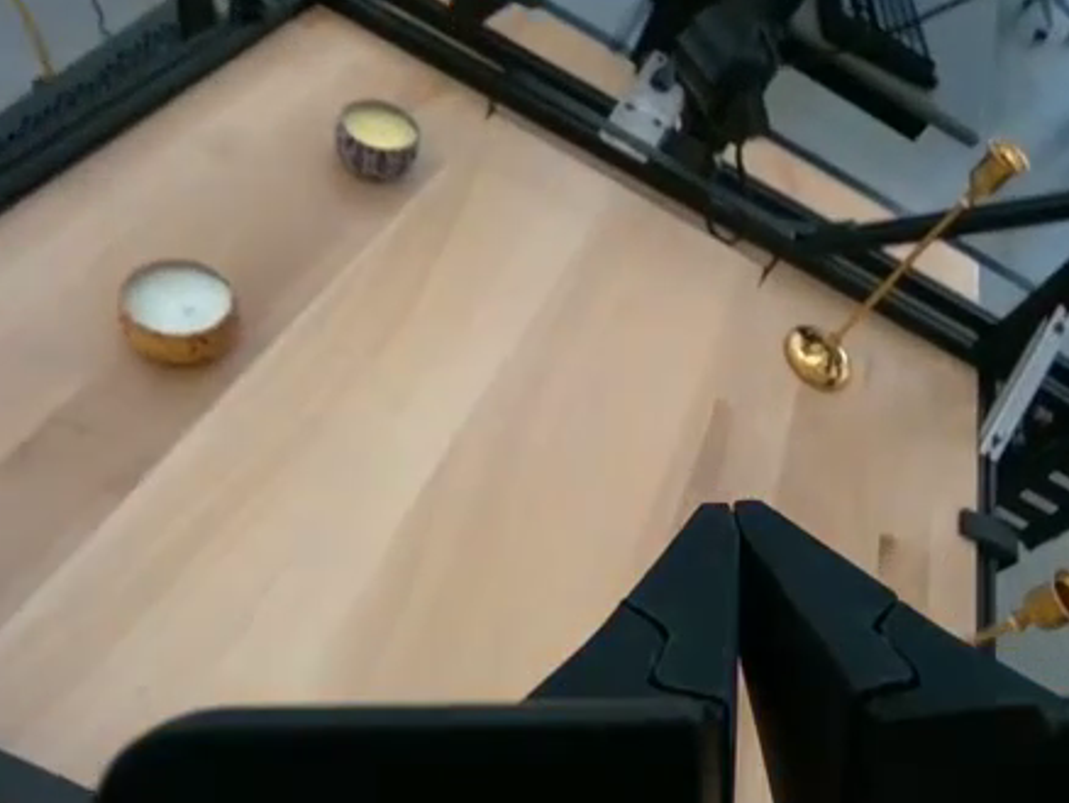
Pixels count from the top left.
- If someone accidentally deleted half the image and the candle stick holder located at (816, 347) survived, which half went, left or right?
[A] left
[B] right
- [A] left
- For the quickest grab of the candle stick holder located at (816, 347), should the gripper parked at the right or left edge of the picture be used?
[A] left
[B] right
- [B] right
